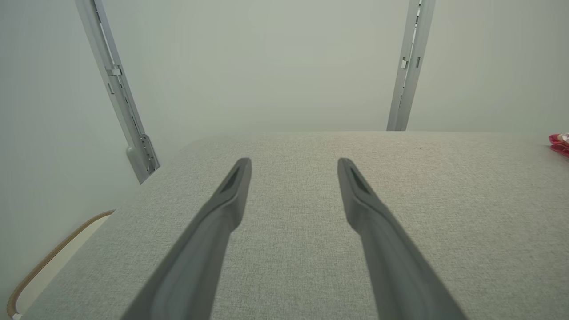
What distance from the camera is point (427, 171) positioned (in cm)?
34.2

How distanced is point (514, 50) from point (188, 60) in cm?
106.4

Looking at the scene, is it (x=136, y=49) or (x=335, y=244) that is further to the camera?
(x=136, y=49)

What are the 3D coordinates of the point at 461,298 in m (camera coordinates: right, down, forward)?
(0.164, 0.135, 0.191)

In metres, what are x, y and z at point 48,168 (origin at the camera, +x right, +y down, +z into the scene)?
(-0.571, 0.040, 0.496)

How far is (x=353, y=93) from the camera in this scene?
0.758m

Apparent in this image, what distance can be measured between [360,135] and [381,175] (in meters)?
0.162

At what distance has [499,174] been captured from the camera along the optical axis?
0.328 meters

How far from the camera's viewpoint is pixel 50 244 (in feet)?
1.637

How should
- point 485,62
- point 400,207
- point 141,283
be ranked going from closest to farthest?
point 141,283
point 400,207
point 485,62

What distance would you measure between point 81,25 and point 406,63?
0.976 m

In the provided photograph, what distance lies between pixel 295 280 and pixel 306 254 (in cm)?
2.9

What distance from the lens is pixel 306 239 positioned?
251mm

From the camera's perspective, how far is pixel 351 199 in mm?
86

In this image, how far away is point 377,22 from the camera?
64.7 centimetres

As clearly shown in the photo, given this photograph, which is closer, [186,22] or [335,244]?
[335,244]

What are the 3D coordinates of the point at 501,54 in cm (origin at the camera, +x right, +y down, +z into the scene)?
(69.3, -31.5, 65.5)

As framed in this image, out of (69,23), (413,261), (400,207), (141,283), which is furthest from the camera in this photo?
(69,23)

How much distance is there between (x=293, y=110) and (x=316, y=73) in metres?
0.155

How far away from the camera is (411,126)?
2.620 ft

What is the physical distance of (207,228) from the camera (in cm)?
6.9

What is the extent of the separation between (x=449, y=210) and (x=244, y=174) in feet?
0.974

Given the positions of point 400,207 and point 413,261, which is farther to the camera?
point 400,207
